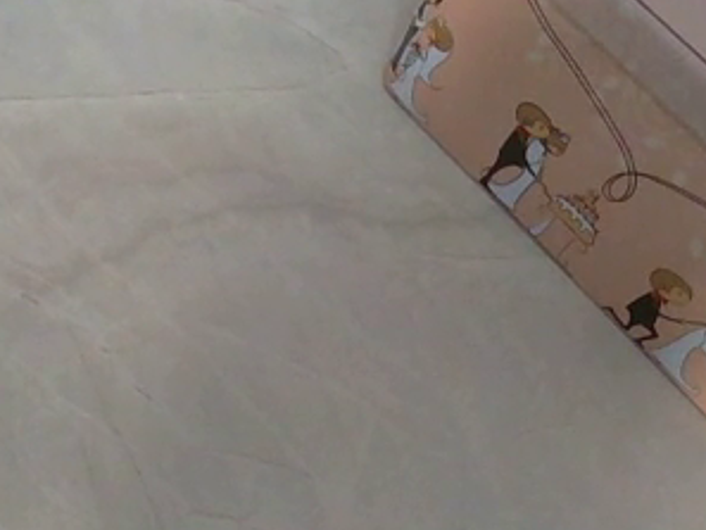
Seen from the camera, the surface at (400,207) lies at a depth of 11.6 in.
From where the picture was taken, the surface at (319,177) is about 11.4 in away.
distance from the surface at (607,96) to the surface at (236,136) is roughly 4.2 in
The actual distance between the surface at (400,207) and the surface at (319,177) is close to 1.1 in.
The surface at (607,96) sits 10.2 in from the camera.
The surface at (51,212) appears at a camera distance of 9.9 in.
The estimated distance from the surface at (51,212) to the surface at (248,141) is 2.6 in.
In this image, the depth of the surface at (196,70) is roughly 11.6 in.
